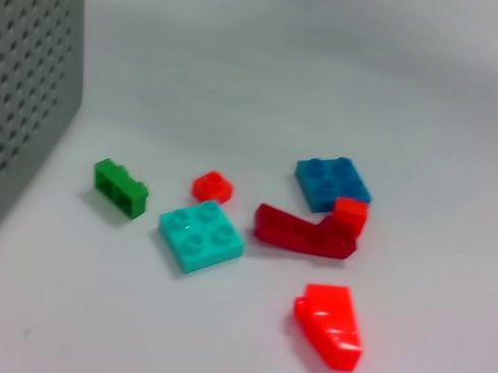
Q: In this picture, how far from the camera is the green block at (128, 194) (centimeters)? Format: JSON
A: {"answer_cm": 30.6}
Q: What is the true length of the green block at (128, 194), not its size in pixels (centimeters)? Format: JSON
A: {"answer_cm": 3.4}
